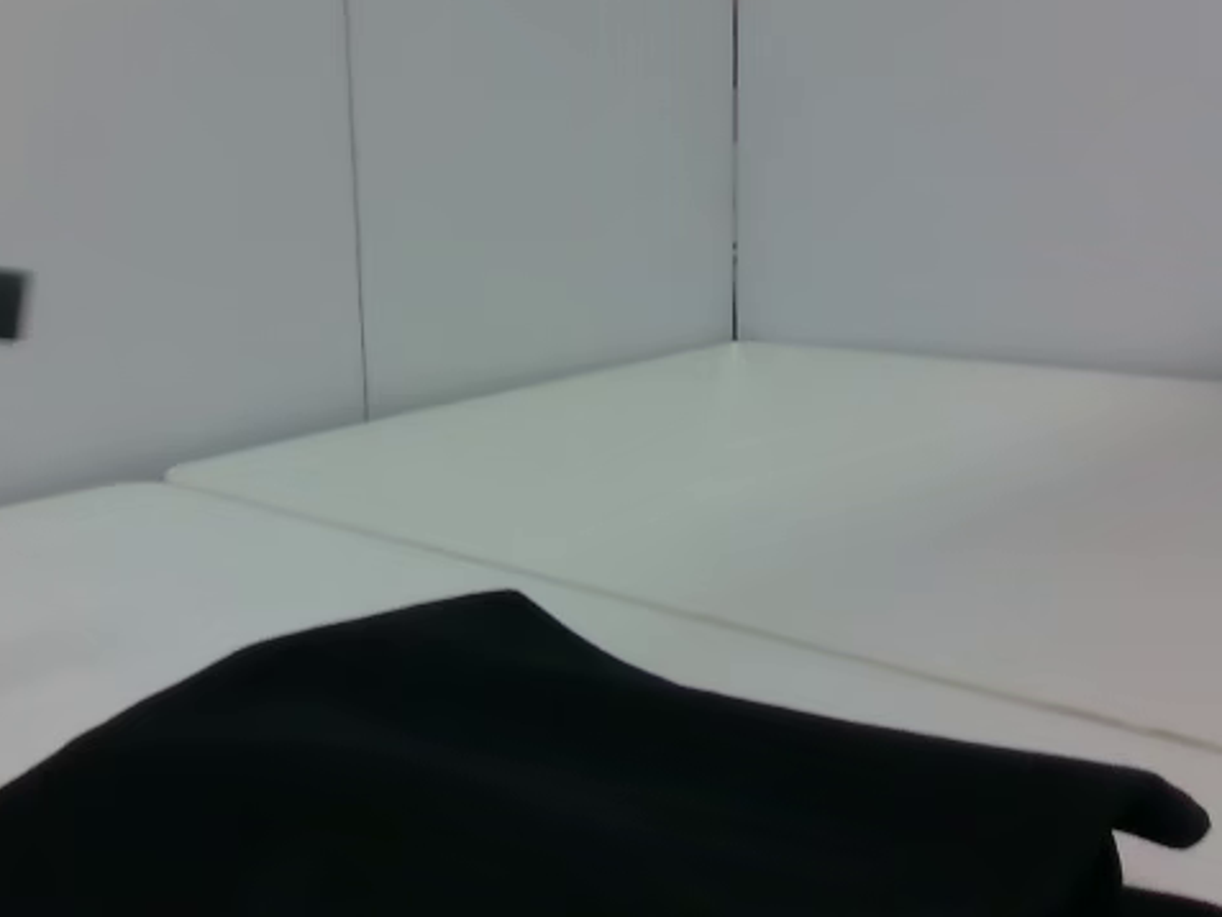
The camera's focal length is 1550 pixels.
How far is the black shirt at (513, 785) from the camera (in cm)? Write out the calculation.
Physical span ~ 32.8 cm
Edges: (6, 785), (1169, 785)
Apparent span = 1169 - 6 = 1163 px
Depth = focal length * physical span / apparent span = 1550 * 32.8 / 1163 = 43.7 cm
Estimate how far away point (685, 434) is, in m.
0.976
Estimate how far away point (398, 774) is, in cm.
46.7
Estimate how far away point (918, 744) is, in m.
0.446
